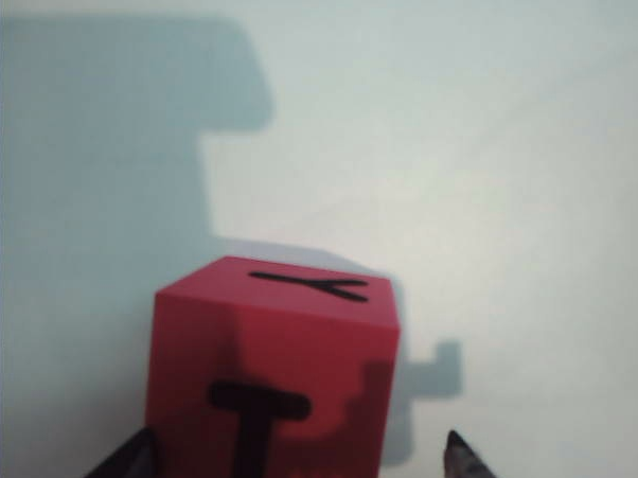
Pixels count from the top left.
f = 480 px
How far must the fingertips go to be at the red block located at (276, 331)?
2.4 centimeters

